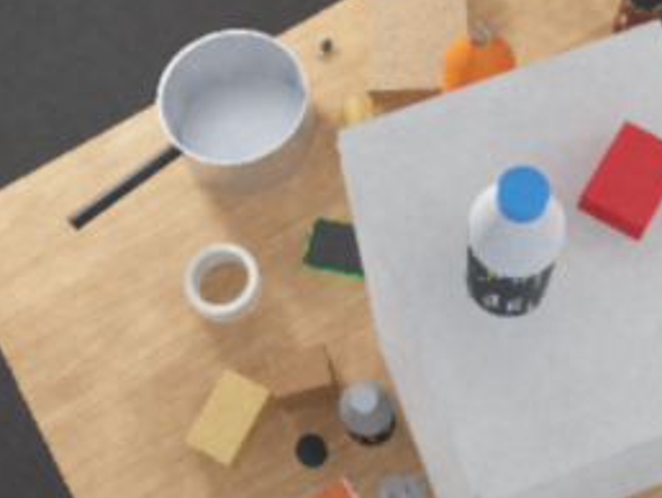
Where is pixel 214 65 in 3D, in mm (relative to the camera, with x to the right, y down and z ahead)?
(-166, -262, 1500)

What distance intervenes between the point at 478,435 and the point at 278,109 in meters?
0.888

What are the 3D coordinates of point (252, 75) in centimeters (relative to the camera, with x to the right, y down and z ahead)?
(-11.5, -25.4, 153.8)

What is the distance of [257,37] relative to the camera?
1.438 meters

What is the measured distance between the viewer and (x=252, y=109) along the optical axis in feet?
4.987

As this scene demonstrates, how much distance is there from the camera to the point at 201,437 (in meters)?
1.313

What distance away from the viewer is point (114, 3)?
2.604 m

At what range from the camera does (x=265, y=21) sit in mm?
2547

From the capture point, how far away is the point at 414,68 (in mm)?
1477

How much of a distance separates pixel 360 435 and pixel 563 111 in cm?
59.7

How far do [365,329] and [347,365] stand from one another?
0.053 metres

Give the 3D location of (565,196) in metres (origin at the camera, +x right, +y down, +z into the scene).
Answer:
(0.171, -0.038, 0.759)

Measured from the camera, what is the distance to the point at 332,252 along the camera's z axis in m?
1.431

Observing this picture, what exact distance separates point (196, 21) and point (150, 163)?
1275 millimetres

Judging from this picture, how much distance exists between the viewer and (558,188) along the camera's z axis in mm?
761

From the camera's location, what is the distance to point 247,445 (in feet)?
4.393
